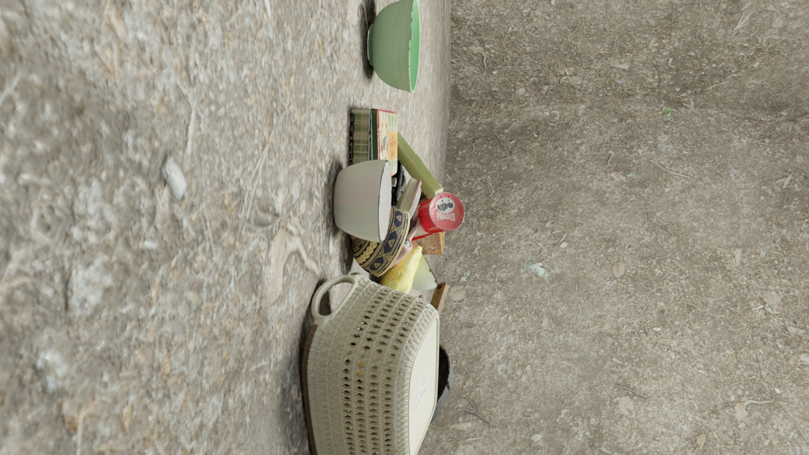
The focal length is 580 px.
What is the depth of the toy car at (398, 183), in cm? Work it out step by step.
Endpoints: (397, 161), (396, 205)
Actual size ≈ 9.8 cm
Size in the image = √((397 − 396)² + (205 − 161)²) = 44 px
Depth = focal length × actual size / size in the image = 580 × 9.8 / 44 = 129.2 cm
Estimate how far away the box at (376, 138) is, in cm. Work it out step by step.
Endpoints: (392, 111), (393, 175)
Actual size ≈ 10.5 cm
Size in the image = √((393 − 392)² + (175 − 111)²) = 64 px
Depth = focal length × actual size / size in the image = 580 × 10.5 / 64 = 95.2 cm
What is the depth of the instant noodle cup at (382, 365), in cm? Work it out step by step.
Endpoints: (384, 308), (384, 410)
Actual size ≈ 16.8 cm
Size in the image = 410 − 308 = 102 px
Depth = focal length × actual size / size in the image = 580 × 16.8 / 102 = 95.5 cm
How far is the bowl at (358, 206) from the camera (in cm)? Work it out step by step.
Endpoints: (367, 160), (367, 241)
Actual size ≈ 11.2 cm
Size in the image = 241 − 160 = 81 px
Depth = focal length × actual size / size in the image = 580 × 11.2 / 81 = 80.2 cm
